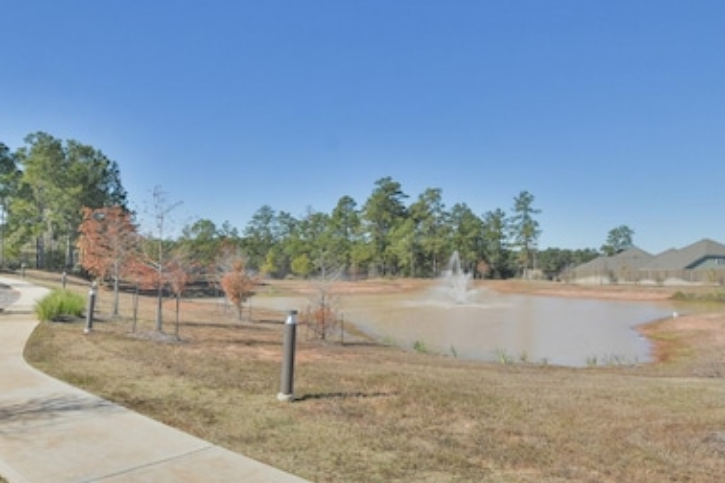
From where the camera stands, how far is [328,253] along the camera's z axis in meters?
63.8

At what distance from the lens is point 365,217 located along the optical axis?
75.7m

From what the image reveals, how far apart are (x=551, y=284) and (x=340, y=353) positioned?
5206 centimetres

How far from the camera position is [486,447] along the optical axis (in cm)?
482

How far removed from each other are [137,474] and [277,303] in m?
29.4

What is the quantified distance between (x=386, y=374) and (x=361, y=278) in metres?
54.8

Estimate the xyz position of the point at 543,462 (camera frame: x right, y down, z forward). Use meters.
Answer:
(1.48, 1.84, 4.45)

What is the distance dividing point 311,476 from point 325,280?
44.2 ft

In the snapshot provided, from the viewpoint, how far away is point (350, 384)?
24.5ft

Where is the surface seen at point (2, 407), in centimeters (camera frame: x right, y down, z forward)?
(-366, 169, 525)

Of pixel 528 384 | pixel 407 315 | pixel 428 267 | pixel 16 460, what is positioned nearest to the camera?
pixel 16 460

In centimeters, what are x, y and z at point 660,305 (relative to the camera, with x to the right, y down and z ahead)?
(2173, 488, 4076)

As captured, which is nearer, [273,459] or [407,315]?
[273,459]

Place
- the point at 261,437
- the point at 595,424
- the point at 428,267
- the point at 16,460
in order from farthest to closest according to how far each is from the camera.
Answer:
the point at 428,267
the point at 595,424
the point at 261,437
the point at 16,460

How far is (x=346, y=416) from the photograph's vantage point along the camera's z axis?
569 cm

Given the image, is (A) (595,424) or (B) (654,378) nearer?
(A) (595,424)

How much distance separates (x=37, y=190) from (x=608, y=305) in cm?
4688

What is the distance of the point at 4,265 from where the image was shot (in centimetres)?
4443

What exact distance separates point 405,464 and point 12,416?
3.76m

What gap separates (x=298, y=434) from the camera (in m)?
5.00

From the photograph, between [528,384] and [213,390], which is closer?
[213,390]

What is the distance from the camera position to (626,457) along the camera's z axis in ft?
15.3

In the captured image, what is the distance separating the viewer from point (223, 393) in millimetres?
6456
